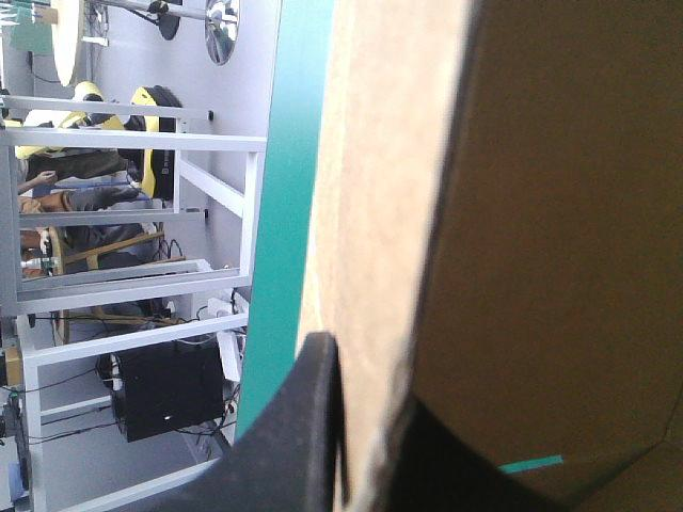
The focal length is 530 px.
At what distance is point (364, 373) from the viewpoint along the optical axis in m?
0.09

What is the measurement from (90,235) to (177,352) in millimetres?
2172

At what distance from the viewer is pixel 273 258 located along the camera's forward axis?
0.58 metres

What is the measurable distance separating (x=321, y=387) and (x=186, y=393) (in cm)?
317.9

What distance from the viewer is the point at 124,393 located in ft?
9.27

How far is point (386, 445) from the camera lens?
0.239 ft

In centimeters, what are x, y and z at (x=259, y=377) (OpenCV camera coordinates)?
(-9.4, 17.8, 63.8)

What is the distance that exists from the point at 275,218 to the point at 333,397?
1.572 ft

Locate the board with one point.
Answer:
[534,213]

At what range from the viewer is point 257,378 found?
25.38 inches

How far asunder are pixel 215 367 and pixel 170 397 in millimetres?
290

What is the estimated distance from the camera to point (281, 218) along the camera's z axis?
21.90 inches

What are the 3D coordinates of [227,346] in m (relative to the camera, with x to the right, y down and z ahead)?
(-0.646, 0.685, 3.114)

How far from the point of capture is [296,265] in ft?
1.76

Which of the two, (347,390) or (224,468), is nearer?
(224,468)

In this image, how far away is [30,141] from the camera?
6.709ft
